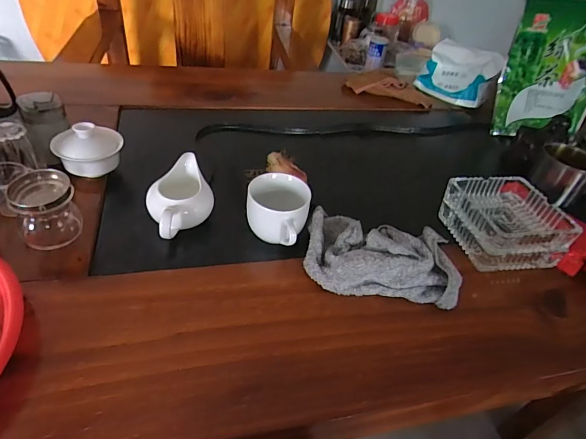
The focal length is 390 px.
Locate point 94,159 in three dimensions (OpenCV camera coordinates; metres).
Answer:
(-0.254, -0.077, 0.499)

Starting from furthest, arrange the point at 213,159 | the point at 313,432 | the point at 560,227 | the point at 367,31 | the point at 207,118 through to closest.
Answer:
the point at 367,31, the point at 207,118, the point at 213,159, the point at 560,227, the point at 313,432

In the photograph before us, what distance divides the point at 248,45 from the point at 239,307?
1.51 m

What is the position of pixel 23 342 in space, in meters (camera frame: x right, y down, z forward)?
(-0.256, 0.117, 0.370)

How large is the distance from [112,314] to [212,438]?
0.16 meters

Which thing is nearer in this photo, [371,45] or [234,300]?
[234,300]

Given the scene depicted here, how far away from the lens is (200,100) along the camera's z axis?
75.3cm

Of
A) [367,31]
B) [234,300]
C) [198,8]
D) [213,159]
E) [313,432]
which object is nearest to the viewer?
[313,432]

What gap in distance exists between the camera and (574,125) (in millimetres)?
764

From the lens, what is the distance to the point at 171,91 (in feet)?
2.50

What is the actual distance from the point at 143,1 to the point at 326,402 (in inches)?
63.15

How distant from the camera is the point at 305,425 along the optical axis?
33.5 cm

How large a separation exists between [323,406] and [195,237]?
0.835 ft

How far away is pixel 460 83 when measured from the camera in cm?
86.4

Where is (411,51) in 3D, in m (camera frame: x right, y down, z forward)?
(0.445, -0.628, 1.460)

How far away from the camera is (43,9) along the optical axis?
144.6 cm

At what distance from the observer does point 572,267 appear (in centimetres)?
51.0

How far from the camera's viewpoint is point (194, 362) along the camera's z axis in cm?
36.3

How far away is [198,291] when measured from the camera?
1.373 feet

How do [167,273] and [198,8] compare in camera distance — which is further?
[198,8]

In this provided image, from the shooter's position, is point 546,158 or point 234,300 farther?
point 546,158

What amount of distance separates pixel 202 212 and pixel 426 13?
159.9cm

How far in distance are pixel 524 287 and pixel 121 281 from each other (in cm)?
49.0
